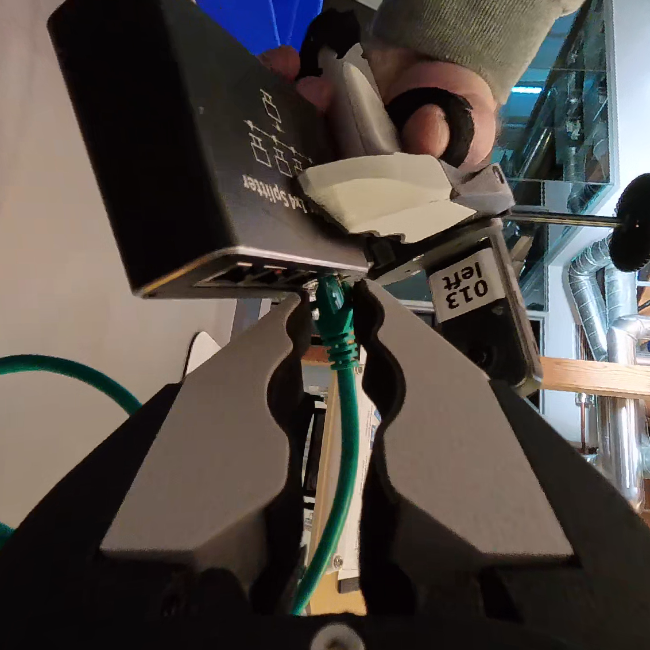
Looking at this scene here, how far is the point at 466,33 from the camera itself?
0.703 feet

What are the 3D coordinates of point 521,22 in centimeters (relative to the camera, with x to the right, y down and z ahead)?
(8.9, -13.6, 21.3)

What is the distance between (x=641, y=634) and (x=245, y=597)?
48 mm

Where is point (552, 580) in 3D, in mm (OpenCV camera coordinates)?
(30, 34, 59)

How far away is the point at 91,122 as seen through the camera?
0.316 ft

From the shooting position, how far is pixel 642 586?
5.8cm

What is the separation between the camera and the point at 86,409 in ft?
1.057

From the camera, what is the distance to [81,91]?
97 millimetres

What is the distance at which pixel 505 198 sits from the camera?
185mm

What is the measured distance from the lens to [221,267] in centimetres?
9.5

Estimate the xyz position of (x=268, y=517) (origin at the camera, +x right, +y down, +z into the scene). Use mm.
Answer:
(-8, 29, 68)

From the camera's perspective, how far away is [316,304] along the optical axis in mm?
137

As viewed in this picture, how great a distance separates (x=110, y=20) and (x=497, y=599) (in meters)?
0.121

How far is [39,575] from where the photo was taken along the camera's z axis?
0.198ft
